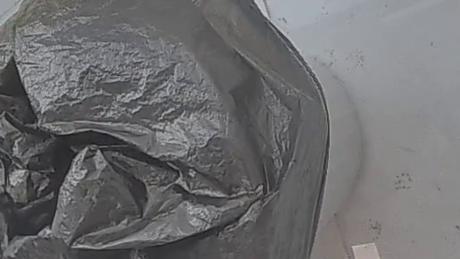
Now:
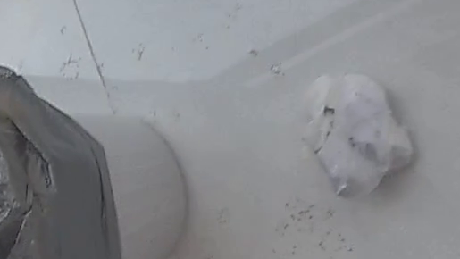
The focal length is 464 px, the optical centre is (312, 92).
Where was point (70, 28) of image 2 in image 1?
out of view
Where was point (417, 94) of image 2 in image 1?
out of view
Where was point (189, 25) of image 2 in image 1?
out of view
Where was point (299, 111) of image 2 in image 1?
out of view
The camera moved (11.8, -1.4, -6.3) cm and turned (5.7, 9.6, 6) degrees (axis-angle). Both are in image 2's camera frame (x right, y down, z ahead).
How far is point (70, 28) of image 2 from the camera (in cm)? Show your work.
Same point in image 1: out of view, so can't triangulate
Estimated depth ~ 52.7 cm
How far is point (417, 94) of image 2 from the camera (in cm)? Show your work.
Same point in image 1: out of view, so can't triangulate
Estimated depth ~ 43.7 cm
